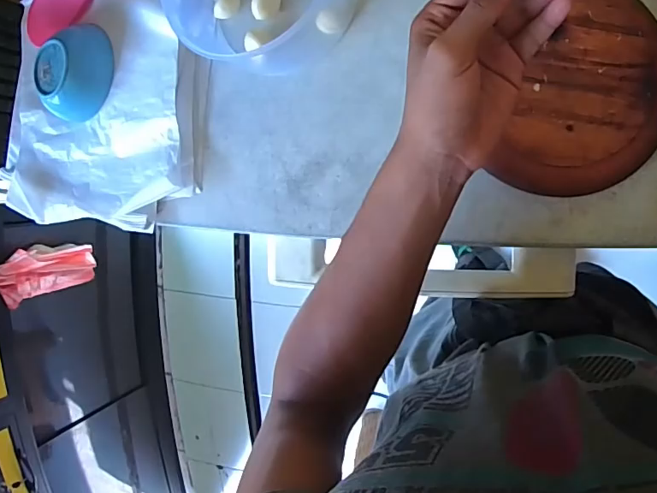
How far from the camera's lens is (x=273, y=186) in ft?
1.524

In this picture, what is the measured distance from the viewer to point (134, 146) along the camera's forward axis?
1.590 feet

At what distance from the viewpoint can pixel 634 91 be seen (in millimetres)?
342

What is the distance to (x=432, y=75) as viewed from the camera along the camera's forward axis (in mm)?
273

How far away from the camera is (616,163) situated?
0.360 metres

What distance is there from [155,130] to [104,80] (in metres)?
0.095

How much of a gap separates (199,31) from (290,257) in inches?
8.65

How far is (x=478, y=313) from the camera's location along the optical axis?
0.467 m

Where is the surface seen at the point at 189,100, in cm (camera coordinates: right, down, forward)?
(-13.7, -12.7, 47.3)

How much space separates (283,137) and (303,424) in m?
0.237

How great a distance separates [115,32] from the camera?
0.483m

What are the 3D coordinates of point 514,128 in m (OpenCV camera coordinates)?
(0.139, -0.089, 0.372)

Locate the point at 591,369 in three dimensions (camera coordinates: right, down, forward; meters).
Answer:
(0.161, 0.083, 0.299)

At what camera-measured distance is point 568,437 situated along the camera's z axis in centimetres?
23.0

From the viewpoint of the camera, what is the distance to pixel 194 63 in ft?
1.543

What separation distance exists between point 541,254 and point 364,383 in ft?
0.629
